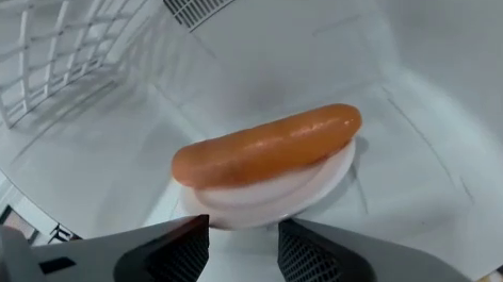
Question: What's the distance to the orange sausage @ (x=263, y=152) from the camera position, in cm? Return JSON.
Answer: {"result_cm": 11.4}

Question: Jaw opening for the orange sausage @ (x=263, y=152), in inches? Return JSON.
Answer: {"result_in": 1.5}

